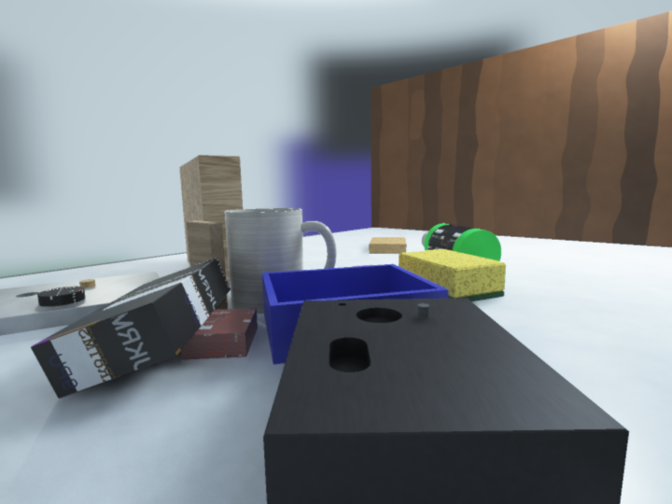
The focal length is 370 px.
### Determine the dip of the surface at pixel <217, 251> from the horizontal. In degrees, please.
90 deg

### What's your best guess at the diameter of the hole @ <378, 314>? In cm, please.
2.6 cm

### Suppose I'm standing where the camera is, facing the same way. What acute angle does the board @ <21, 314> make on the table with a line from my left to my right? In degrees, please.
30 deg

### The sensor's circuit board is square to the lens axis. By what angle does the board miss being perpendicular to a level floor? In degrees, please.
9 deg

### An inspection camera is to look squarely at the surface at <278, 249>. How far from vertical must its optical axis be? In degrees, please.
90 deg

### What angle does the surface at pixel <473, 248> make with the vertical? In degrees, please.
0 deg

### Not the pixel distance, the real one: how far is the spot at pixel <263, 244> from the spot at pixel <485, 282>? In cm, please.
22.4 cm

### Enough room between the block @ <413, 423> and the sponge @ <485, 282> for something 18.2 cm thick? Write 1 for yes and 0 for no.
0

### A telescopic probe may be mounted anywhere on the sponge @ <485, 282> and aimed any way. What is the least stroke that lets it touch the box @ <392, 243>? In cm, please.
17.1 cm

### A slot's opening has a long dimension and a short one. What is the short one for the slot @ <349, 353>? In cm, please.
1.7 cm

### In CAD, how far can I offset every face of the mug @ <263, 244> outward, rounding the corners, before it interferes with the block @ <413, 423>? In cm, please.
11.2 cm

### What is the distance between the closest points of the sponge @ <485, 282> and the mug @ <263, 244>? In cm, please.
10.1 cm

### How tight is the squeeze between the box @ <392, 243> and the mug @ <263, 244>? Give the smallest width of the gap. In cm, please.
27.3 cm

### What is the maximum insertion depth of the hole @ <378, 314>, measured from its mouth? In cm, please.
0.6 cm

